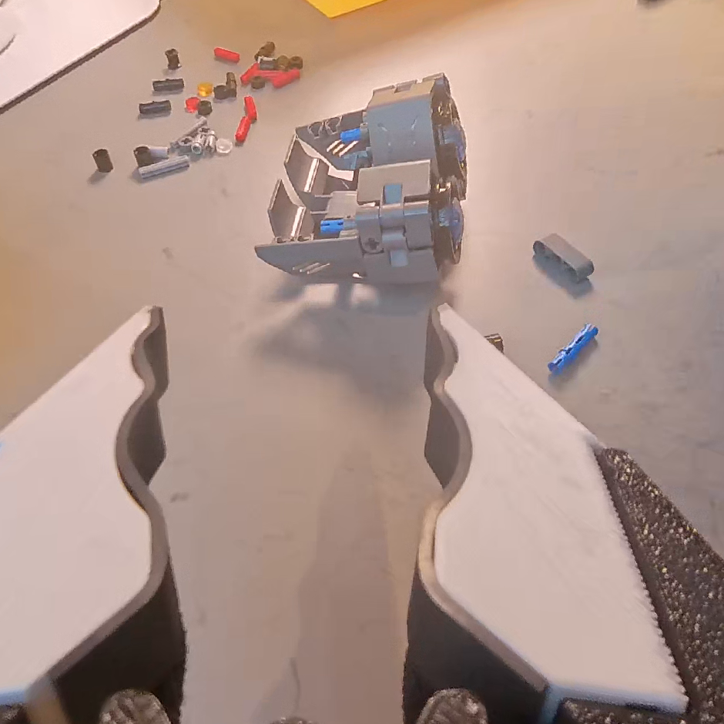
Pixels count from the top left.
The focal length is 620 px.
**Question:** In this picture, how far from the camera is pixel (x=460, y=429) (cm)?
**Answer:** Roughly 10.1 cm from the viewpoint.

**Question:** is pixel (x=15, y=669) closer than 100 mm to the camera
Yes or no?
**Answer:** yes

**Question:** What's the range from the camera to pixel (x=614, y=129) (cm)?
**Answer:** It's 29.9 cm away.

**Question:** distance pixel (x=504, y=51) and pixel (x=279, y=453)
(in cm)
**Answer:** 26.1 cm or so.

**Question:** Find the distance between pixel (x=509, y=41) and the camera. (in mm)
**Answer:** Approximately 348 mm.

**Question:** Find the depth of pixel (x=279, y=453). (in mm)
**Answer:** I'd say 198 mm.

